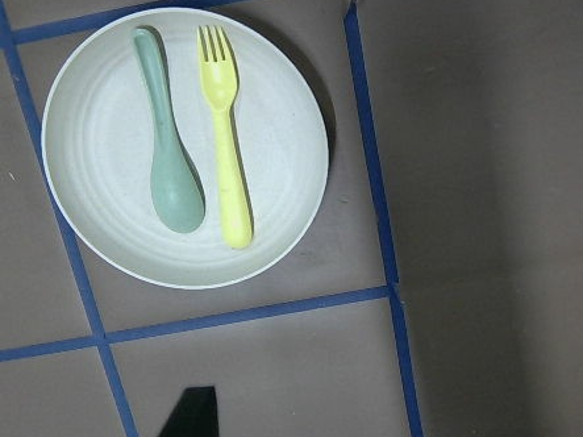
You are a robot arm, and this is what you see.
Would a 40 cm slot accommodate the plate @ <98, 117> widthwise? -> yes
